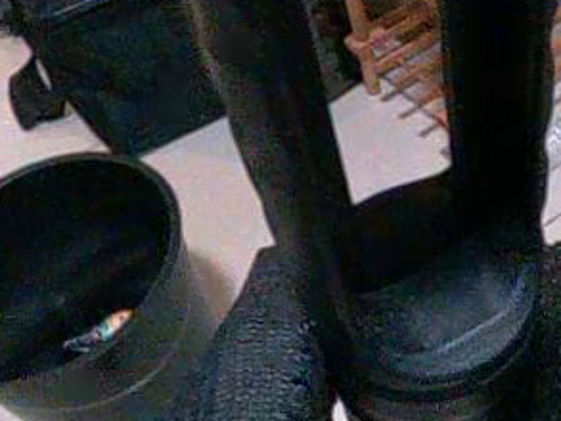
How far away does the black grip at pixel x=433, y=332 sit from the point where this was shot? Report lengths in inches. A rough figure will do.
3
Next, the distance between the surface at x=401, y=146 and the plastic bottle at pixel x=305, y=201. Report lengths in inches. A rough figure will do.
not found
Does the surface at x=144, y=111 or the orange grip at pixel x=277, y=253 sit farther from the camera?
no orange grip in this image
